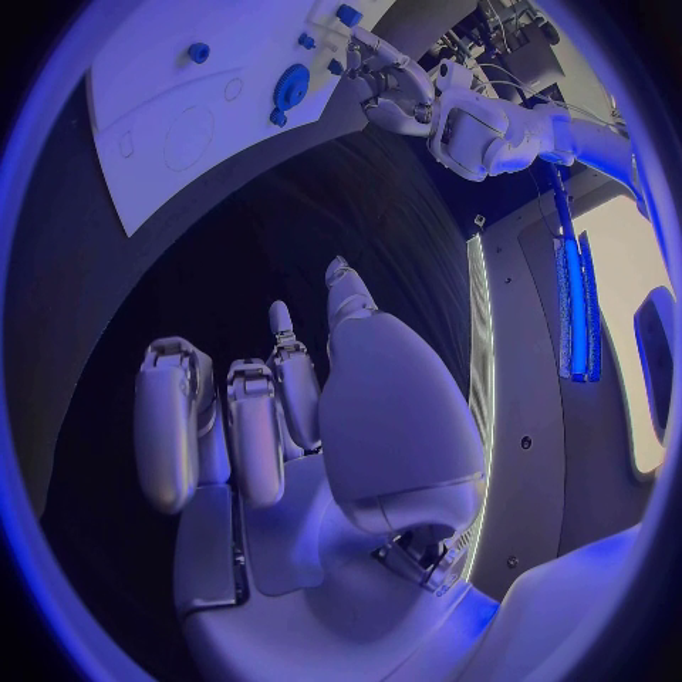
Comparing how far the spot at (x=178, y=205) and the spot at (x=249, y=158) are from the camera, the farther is the spot at (x=249, y=158).
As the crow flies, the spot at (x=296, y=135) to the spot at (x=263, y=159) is 90 millimeters.
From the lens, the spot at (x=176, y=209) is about 182 millimeters away.
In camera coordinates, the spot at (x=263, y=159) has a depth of 290 millimeters.
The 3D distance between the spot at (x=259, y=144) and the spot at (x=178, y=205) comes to 155 millimeters.
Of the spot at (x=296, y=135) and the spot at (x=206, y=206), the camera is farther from the spot at (x=296, y=135).
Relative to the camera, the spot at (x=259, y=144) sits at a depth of 240 millimeters.
